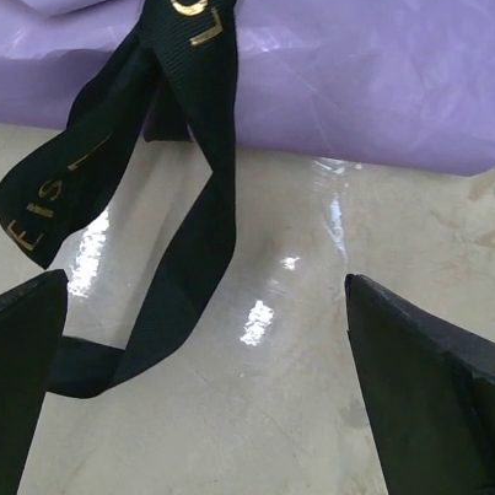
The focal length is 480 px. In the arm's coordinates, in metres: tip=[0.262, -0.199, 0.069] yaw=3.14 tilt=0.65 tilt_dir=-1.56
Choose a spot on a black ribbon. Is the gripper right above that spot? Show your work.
Black ribbon: pixel (172, 68)
Spot straight below the gripper: (211, 242)
Gap right in the picture: about -0.007 m
Gap up in the picture: about 0.063 m
Picture right, in the arm's axes = (cos(yaw), sin(yaw)) = (cos(3.14), sin(3.14)) = (-1.000, 0.002)
Picture up, in the arm's axes = (-sin(yaw), cos(yaw)) = (-0.002, -1.000)
Move = gap right * picture right + gap up * picture up = -0.007 * (-1.000, 0.002) + 0.063 * (-0.002, -1.000) = (0.007, -0.063) m
Goal = tip + move = (0.262, -0.199) + (0.007, -0.063) = (0.269, -0.262) m
Distance to move = sqrt(0.007^2 + (-0.063)^2) = 0.063 m
Lined up (within 0.02 m)? 0.063 >= 0.02, so no
